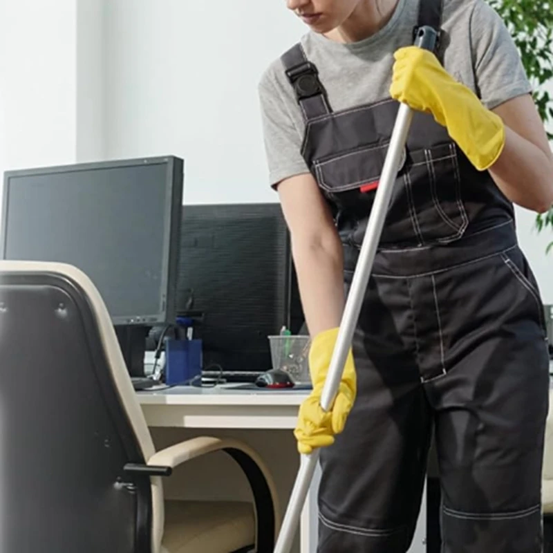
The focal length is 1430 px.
how far is it the second monitor near (237, 282) to the wire mesh basket near (292, 357)
I need it in feet.
=> 0.8 feet
Can you tell whether the wire mesh basket is broader than 0.1 feet?
=> Yes
How much distance separates the camera from the monitor stand in feet?
=> 9.7 feet
Can you measure the monitor stand near (133, 348) to the keyboard near (232, 376) in feet?
=> 0.8 feet
